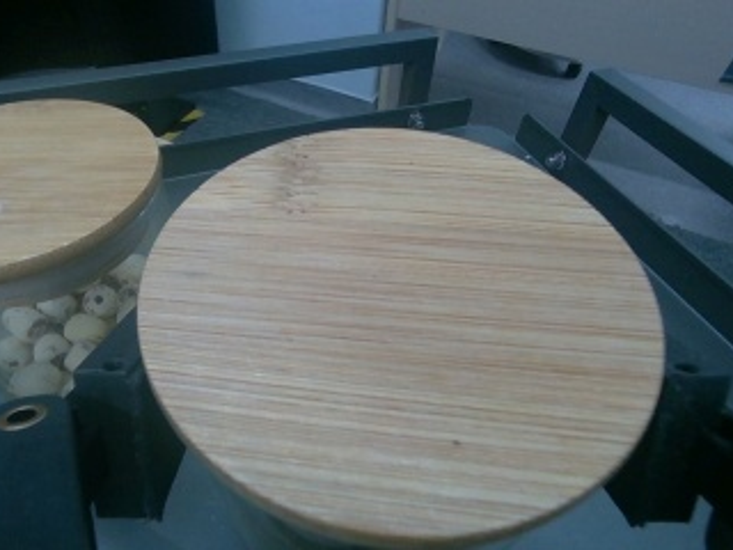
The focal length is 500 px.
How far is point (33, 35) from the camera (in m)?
1.374
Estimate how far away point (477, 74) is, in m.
1.807
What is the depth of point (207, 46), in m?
1.610
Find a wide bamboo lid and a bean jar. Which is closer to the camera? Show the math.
Wide bamboo lid: pixel (402, 328), depth: about 6.9 cm
Bean jar: pixel (24, 246), depth: about 9.6 cm
Depths: 6.9 < 9.6
Closer: wide bamboo lid
